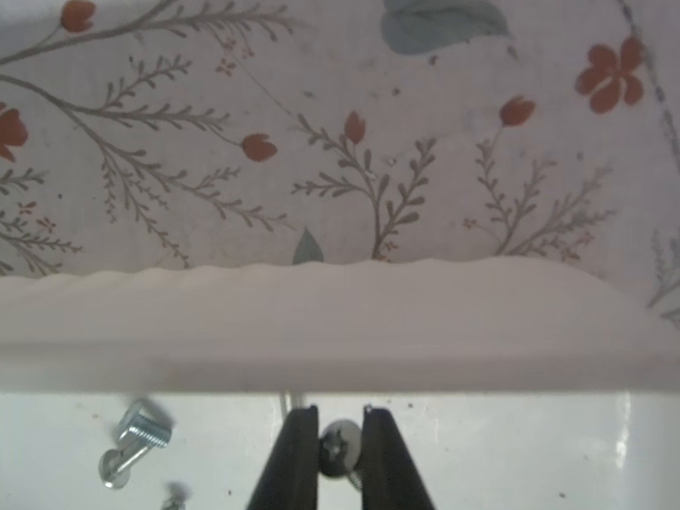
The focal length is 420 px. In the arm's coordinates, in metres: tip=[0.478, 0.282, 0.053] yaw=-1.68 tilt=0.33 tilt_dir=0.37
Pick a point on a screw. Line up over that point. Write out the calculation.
Screw: pixel (339, 449)
Going straight down, the gripper lands at: (341, 435)
Offset right in the image: about 0.000 m
Offset up in the image: about -0.003 m
Image right, in the arm's axes = (cos(yaw), sin(yaw)) = (cos(-1.68), sin(-1.68)) = (-0.109, -0.994)
Image up, in the arm's axes = (-sin(yaw), cos(yaw)) = (0.994, -0.109)
Move = offset right * image right + offset up * image up = 0.000 * (-0.109, -0.994) + (-0.003) * (0.994, -0.109) = (-0.003, 0.000) m
New position = tip + move = (0.478, 0.282) + (-0.003, 0.000) = (0.475, 0.282) m
Distance to move = sqrt((-0.003)^2 + 0.000^2) = 0.003 m
Lined up before the move (within 0.02 m)? 0.003 < 0.02, so yes
